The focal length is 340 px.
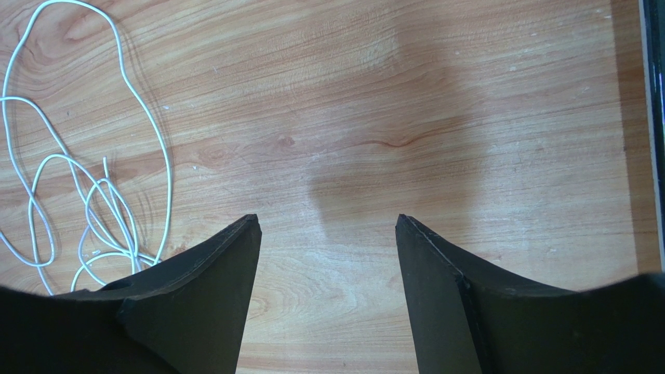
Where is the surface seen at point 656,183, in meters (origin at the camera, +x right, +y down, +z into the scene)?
(0.129, -0.001, 0.130)

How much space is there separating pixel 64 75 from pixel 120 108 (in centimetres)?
5.1

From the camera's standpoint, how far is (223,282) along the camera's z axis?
0.327 ft

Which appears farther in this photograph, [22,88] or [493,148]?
[22,88]

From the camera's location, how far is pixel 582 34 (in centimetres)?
13.5

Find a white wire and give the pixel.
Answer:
(106, 195)

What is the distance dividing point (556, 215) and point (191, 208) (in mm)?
199

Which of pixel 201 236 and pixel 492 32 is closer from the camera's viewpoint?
pixel 492 32

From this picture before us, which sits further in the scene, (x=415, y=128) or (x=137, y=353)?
(x=415, y=128)

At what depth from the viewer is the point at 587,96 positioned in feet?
0.45

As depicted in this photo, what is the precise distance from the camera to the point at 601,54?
0.13 metres

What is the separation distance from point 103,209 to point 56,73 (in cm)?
9.7

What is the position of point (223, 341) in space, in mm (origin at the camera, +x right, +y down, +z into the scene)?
(-31, 47, 100)

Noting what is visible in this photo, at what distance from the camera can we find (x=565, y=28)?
136 millimetres

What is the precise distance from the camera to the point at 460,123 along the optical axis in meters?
0.15

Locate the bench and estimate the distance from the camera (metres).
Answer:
(468, 117), 0.153 metres

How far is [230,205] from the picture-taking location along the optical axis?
0.661 feet

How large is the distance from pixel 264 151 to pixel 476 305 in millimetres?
144

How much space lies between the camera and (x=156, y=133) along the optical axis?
0.684ft
